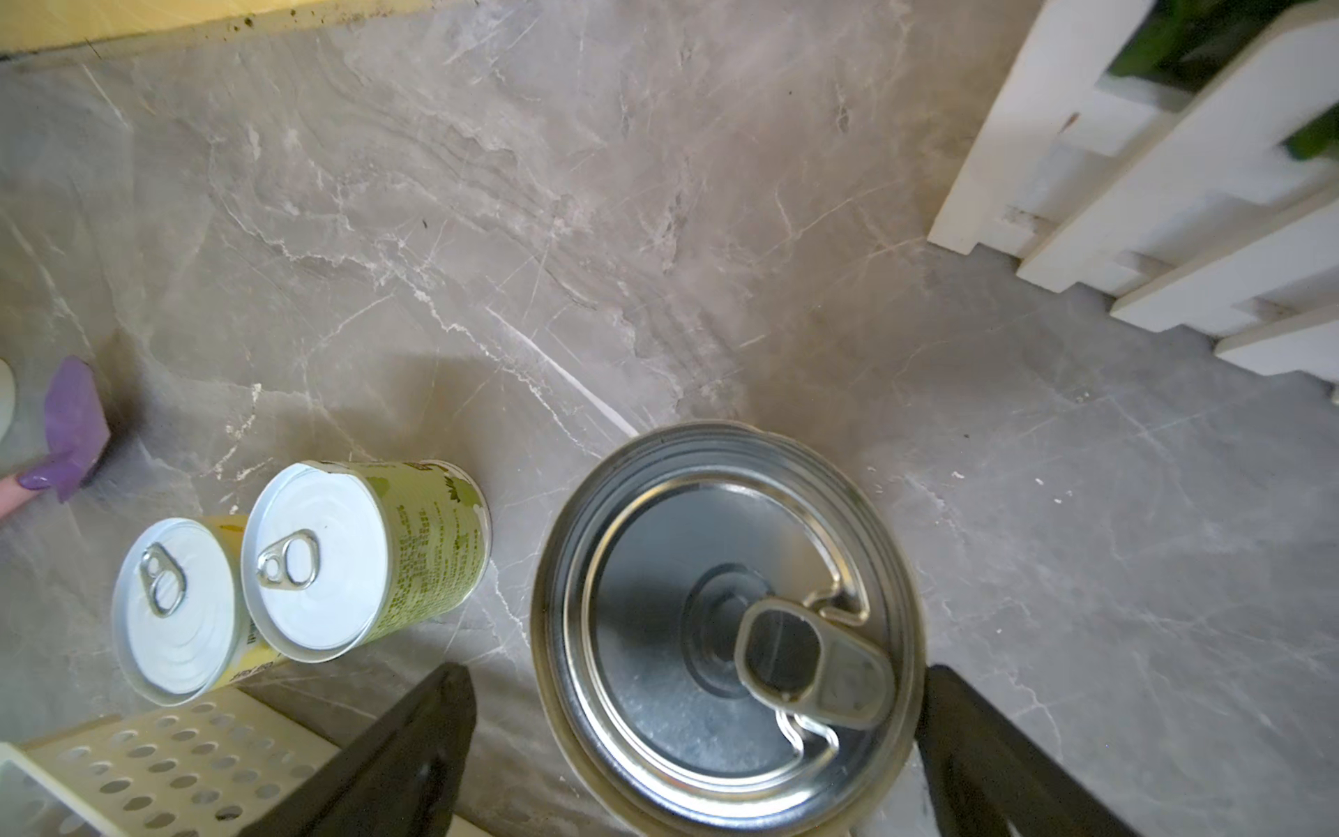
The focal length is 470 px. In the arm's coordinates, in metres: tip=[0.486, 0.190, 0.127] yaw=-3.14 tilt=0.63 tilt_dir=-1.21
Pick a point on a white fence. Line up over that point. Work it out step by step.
White fence: pixel (1141, 190)
Where the gripper would land: (695, 675)
Gap right in the picture ≈ 0.115 m
Gap up in the picture ≈ 0.115 m
Picture right, in the arm's axes = (cos(yaw), sin(yaw)) = (cos(-3.14), sin(-3.14)) = (-1.000, -0.002)
Picture up, in the arm's axes = (-sin(yaw), cos(yaw)) = (0.002, -1.000)
Move = gap right · picture right + gap up · picture up = 0.115 · (-1.000, -0.002) + 0.115 · (0.002, -1.000) = (-0.115, -0.115) m
New position = tip + move = (0.486, 0.190) + (-0.115, -0.115) = (0.371, 0.075) m
Distance to move = √((-0.115)² + (-0.115)²) = 0.163 m
Already lined up (within 0.02 m)? 0.163 ≥ 0.02, so no
